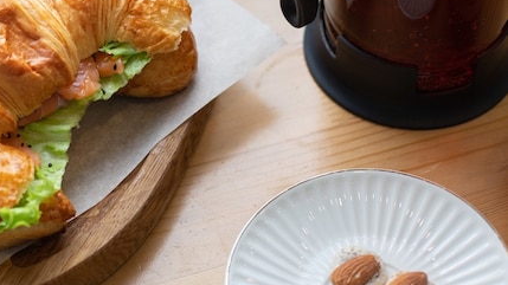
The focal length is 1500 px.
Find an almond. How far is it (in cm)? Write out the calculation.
Pixel: (354, 272)
Endpoints: (333, 284), (377, 260)
Apparent size = sqrt((377 - 333)**2 + (284 - 260)**2) = 50 px
Real size ~ 2.3 cm
Depth = focal length * real size / apparent size = 1500 * 2.3 / 50 = 69.0 cm
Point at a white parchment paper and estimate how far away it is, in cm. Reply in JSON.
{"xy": [98, 129], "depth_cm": 77.5}
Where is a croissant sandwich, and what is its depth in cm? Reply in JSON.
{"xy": [25, 86], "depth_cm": 73.2}
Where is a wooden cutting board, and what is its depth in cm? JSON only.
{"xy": [29, 271], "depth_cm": 71.1}
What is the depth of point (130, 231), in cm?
72.3
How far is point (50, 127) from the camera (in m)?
0.754
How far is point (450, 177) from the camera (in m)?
0.747
